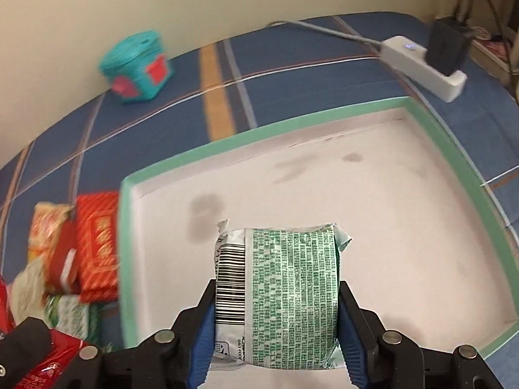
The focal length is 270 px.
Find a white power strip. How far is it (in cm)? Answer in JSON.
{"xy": [403, 54], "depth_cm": 26.4}
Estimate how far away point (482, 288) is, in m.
0.163
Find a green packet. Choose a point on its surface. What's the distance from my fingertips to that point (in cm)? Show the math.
Where the fingertips would meet: pixel (276, 289), depth: about 12.9 cm
Green packet: pixel (278, 279), depth: about 10.5 cm
Ahead = object depth - fingertip depth = 10.5 - 12.9 = -2.4 cm
Right of the fingertips: about 0.0 cm
Down from the fingertips: about -1.1 cm
Total distance = sqrt(ahead^2 + right^2 + down^2) = sqrt((-2.4)^2 + 0.0^2 + (-1.1)^2) = 2.6 cm
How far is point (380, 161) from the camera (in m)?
0.226
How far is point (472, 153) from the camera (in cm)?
21.9
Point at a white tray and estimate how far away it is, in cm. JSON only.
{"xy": [377, 168], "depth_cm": 22.4}
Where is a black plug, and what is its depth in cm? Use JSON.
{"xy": [451, 37], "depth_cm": 19.3}
